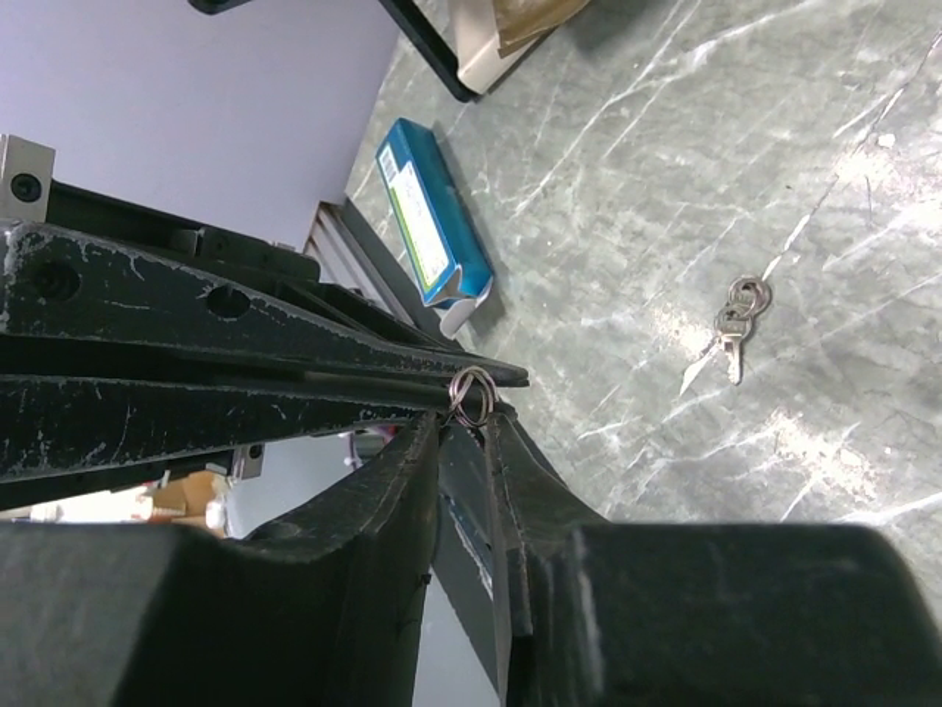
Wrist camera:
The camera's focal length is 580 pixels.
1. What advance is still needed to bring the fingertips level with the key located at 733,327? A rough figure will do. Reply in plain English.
The gripper's remaining advance to be level with the key located at 733,327 is 12 cm.
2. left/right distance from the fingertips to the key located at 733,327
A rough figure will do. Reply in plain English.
The TCP must translate sideways to align with the key located at 733,327, by 14 cm to the right.
